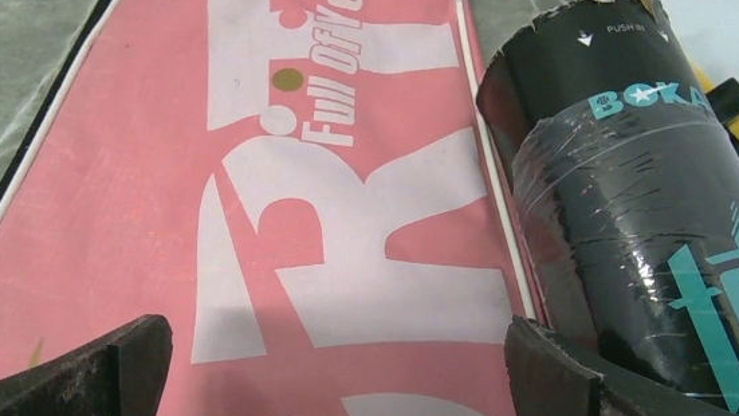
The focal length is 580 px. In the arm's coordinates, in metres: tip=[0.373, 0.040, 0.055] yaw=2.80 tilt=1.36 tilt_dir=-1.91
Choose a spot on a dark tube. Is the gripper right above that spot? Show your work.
Dark tube: pixel (641, 222)
Spot straight below the gripper: (341, 354)
Offset right in the image ≈ 0.077 m
Offset up in the image ≈ 0.023 m
Image right, in the arm's axes = (cos(yaw), sin(yaw)) = (cos(2.80), sin(2.80)) = (-0.942, 0.335)
Image up, in the arm's axes = (-sin(yaw), cos(yaw)) = (-0.335, -0.942)
Move = offset right × image right + offset up × image up = 0.077 × (-0.942, 0.335) + 0.023 × (-0.335, -0.942) = (-0.080, 0.004) m
Goal = tip + move = (0.373, 0.040) + (-0.080, 0.004) = (0.293, 0.044) m
Length of the move = √((-0.080)² + 0.004²) = 0.080 m
Lined up (within 0.02 m)? 0.080 ≥ 0.02, so no
